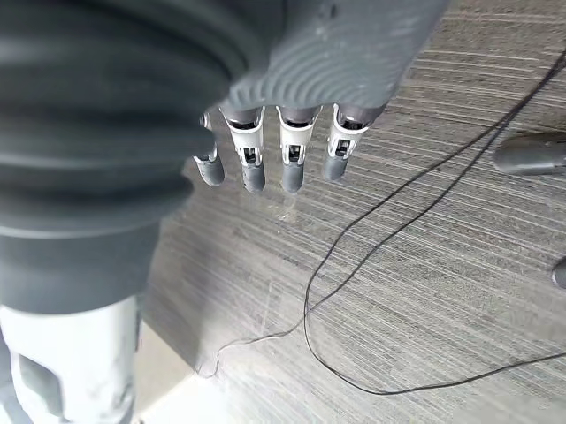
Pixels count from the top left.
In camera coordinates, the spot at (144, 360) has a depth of 1537 mm.
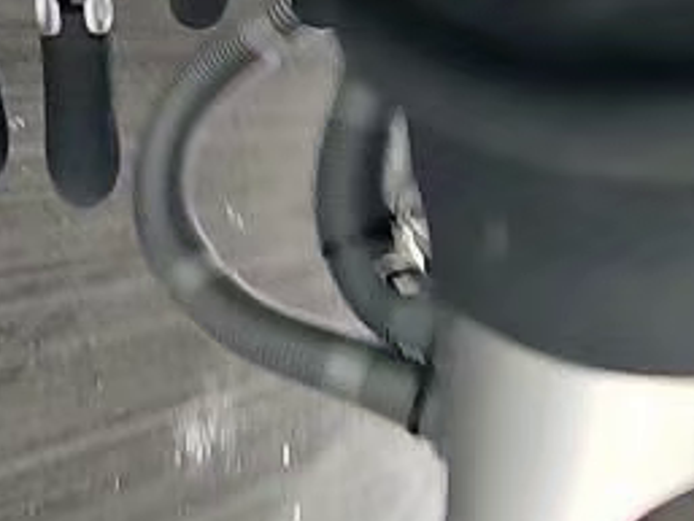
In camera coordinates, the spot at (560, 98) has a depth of 67 mm.
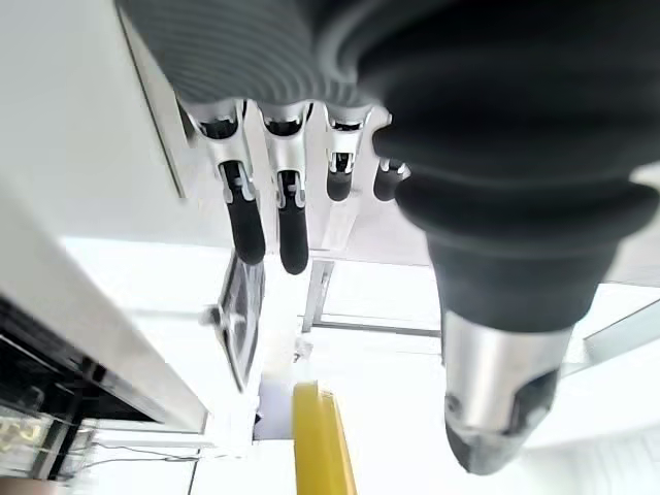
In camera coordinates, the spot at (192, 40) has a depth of 66 mm.
